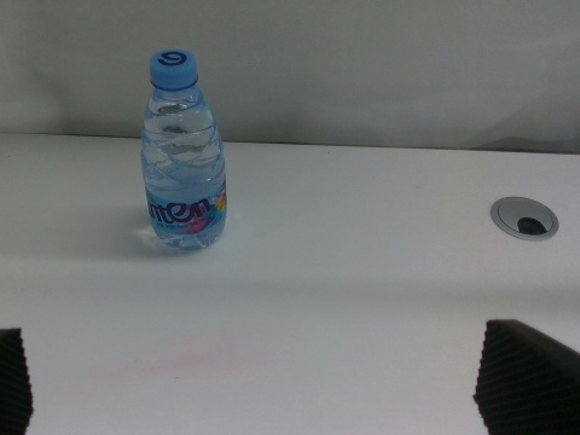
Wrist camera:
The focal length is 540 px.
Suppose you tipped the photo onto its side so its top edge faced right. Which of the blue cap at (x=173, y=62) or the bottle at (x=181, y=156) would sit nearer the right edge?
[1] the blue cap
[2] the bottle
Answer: 1
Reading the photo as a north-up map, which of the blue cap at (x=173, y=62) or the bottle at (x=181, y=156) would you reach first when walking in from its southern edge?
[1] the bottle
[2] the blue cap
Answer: 1
